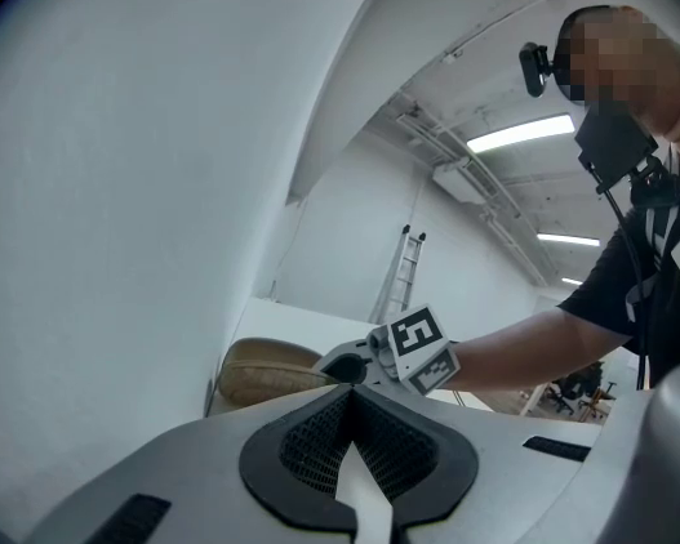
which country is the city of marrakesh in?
marrakesh is in morocco.
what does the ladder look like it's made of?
it looks like it's made of metal, probably aluminium.
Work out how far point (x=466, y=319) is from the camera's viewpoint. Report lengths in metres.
4.21 m
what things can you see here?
there's a person with head-mounted gear, a ladder, a brown cushion-like object, black and white square markers, ceiling lights and some chairs in the back.
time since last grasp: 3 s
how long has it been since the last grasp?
3 seconds
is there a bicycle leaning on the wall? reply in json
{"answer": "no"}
